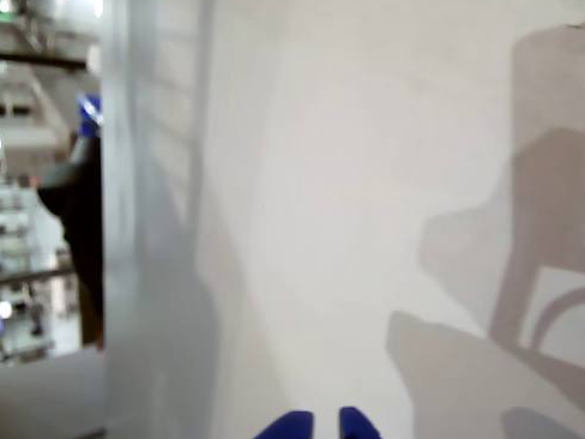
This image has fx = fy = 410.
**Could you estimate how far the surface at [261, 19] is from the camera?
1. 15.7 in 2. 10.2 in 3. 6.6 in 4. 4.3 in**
3. 6.6 in

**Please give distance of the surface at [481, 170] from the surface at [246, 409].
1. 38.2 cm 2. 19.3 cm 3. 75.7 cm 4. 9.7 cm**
2. 19.3 cm

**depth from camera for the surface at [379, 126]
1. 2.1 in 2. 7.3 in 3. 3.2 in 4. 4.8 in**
4. 4.8 in

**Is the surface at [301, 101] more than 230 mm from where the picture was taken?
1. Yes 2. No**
2. No

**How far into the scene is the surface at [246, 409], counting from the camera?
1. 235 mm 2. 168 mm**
1. 235 mm

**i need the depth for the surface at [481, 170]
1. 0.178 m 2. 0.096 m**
2. 0.096 m

